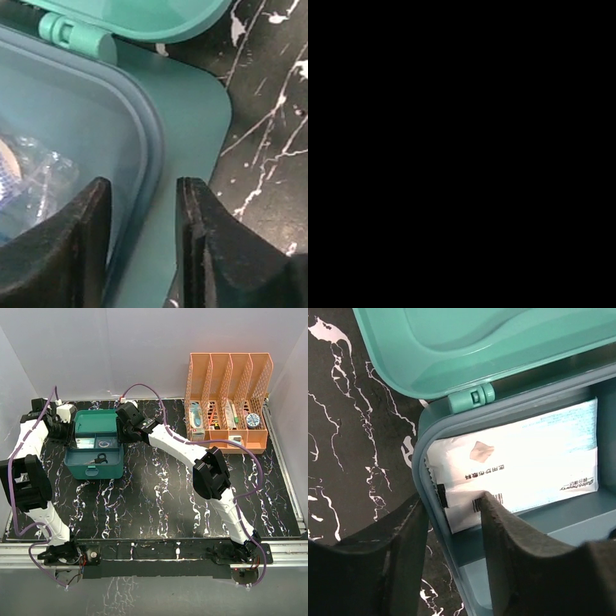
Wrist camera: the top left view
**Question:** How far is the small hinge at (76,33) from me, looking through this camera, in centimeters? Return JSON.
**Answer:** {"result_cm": 12.8}

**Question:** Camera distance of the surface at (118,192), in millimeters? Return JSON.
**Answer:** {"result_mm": 158}

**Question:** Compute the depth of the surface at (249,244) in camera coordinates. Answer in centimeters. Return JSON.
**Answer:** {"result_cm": 9.0}

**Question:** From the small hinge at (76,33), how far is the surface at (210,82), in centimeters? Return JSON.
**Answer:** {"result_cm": 11.5}

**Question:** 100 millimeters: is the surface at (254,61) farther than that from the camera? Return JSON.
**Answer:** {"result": true}

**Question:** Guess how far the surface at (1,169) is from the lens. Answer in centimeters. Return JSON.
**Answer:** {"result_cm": 16.3}

